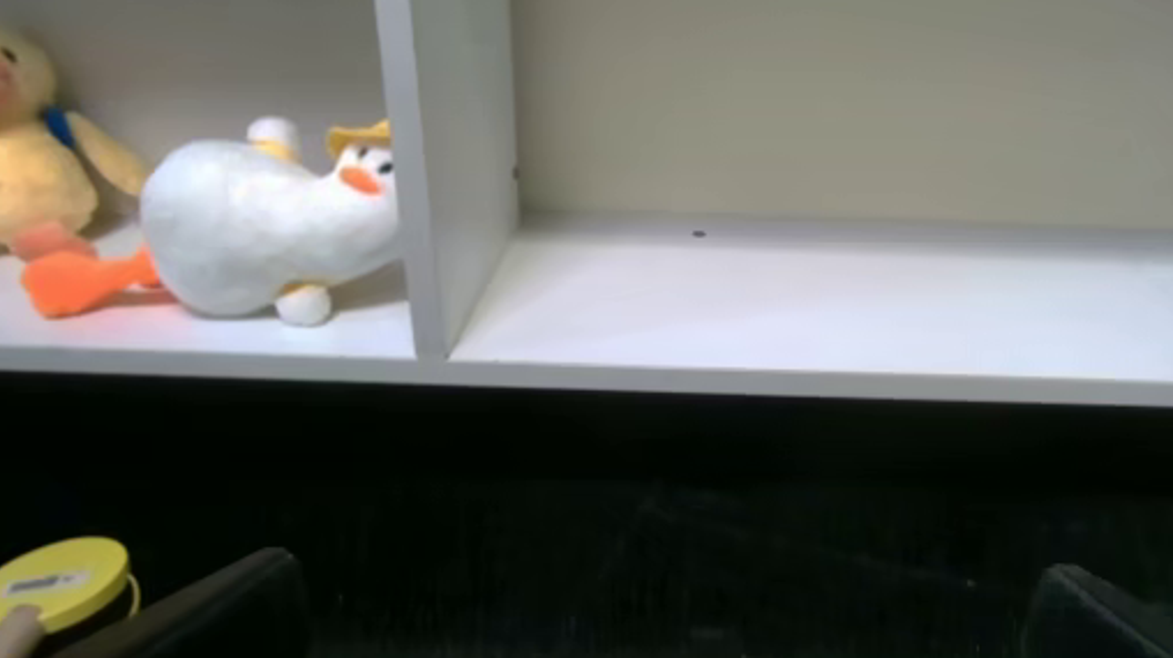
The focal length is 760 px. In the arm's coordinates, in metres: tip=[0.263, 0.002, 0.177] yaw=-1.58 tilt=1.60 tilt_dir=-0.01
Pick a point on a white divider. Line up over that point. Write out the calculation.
White divider: at (446, 125)
Going straight down, the gripper lands: below the image
Error right in the image: about -0.096 m
Error up in the image: about 0.237 m
Image right, in the arm's axes = (cos(yaw), sin(yaw)) = (cos(-1.58), sin(-1.58)) = (-0.009, -1.000)
Image up, in the arm's axes = (-sin(yaw), cos(yaw)) = (1.000, -0.009)
Move = error right * image right + error up * image up = -0.096 * (-0.009, -1.000) + 0.237 * (1.000, -0.009) = (0.238, 0.094) m
Target = tip + move = (0.263, 0.002) + (0.238, 0.094) = (0.501, 0.096) m
Length of the move = sqrt(0.238^2 + 0.094^2) = 0.256 m
Lined up before moving (within 0.02 m)? 0.256 >= 0.02, so no
